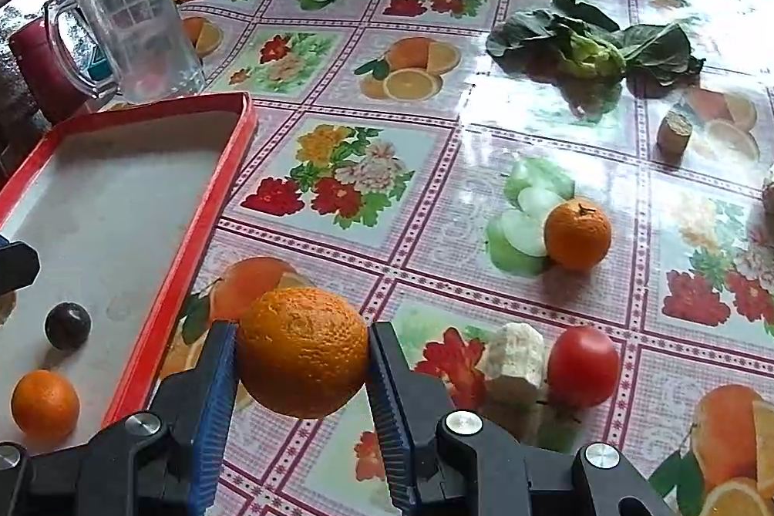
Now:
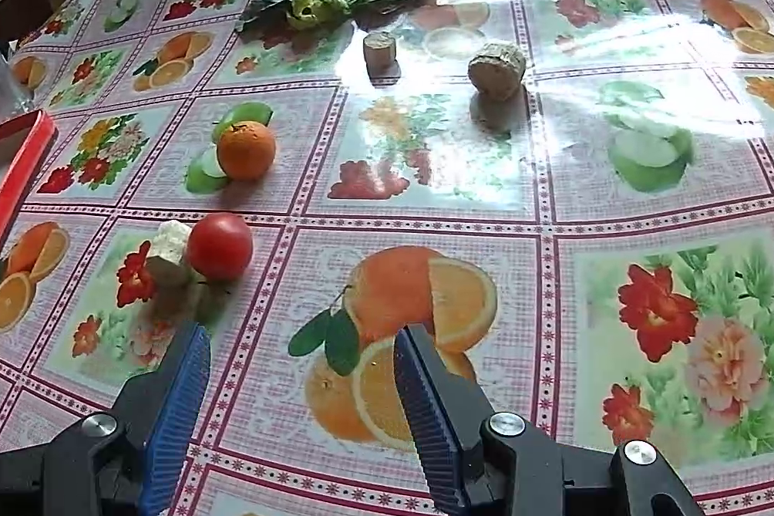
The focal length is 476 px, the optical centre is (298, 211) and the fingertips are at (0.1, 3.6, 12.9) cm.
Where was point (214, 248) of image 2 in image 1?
[582, 371]
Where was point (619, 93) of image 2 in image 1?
out of view
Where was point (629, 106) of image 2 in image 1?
out of view
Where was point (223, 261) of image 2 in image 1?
[591, 387]
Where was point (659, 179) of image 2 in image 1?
out of view
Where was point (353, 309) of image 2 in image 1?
[699, 451]
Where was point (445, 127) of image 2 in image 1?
[747, 248]
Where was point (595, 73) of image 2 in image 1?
out of view
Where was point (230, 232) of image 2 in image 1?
[598, 352]
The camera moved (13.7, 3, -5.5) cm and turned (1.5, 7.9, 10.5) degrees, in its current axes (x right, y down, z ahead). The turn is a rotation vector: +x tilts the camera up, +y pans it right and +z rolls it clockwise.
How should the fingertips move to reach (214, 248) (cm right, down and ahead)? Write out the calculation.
Same point in image 1: (582, 371)
Lens distortion: too large to triangulate
Depth by eye ≈ 21.4 cm
Right of the camera = (x − centre x) × depth ÷ focal length = (214 − 298) × 21.4 ÷ 476 = -3.8 cm
Down from the camera = (y − centre y) × depth ÷ focal length = (248 − 211) × 21.4 ÷ 476 = 1.7 cm
From the fingertips = (right, down, depth) − fingertips = (-3.8, 1.7, 21.4) − (0.1, 3.6, 12.9) = (-3.9, -1.9, 8.5) cm
Between the fingers? no
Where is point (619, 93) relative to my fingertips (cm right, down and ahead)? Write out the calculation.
Same point in image 1: out of view, so can't triangulate
Depth by eye ≈ 22.2 cm
Right of the camera ≈ 18.5 cm
Down from the camera ≈ -6.8 cm
From the fingertips = (right, down, depth) − fingertips = (18.5, -6.8, 22.2) − (0.1, 3.6, 12.9) = (18.4, -10.4, 9.3) cm
Between the fingers? no
